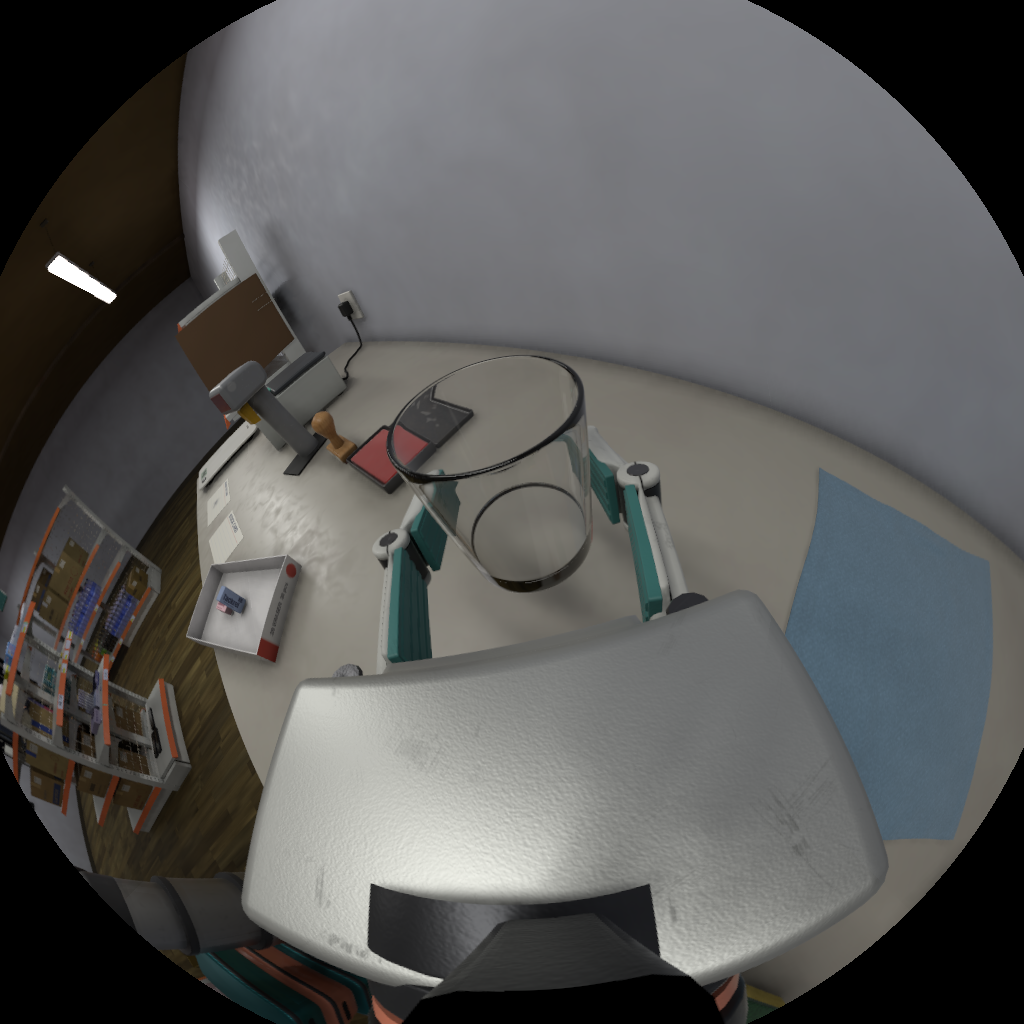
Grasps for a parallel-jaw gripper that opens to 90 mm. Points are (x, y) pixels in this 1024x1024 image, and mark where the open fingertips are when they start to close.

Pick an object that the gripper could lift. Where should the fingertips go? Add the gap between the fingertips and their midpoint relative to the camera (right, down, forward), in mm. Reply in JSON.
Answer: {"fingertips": [[407, 496], [594, 421]], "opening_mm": 90, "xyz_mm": [-5, -24, 146]}

